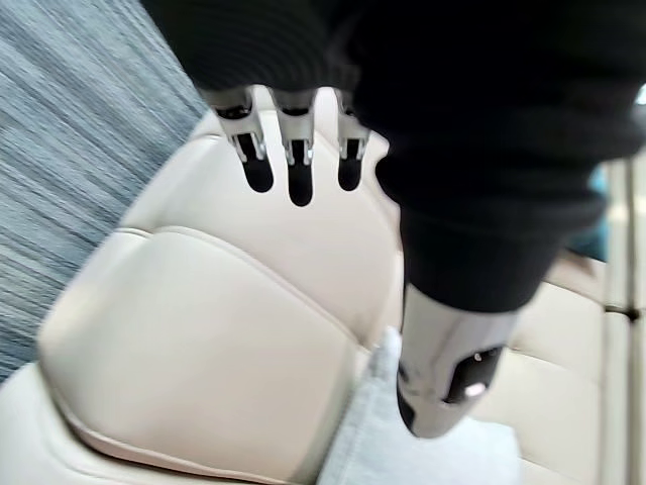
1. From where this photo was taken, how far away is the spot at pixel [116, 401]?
About 26.4 centimetres
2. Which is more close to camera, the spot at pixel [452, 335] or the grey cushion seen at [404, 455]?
The spot at pixel [452, 335]
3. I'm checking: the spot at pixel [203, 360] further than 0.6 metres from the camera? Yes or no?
No
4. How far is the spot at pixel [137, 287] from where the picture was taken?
About 31.7 centimetres
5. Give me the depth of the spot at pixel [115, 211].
About 56.0 centimetres
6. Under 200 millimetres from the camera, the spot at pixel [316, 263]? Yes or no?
No
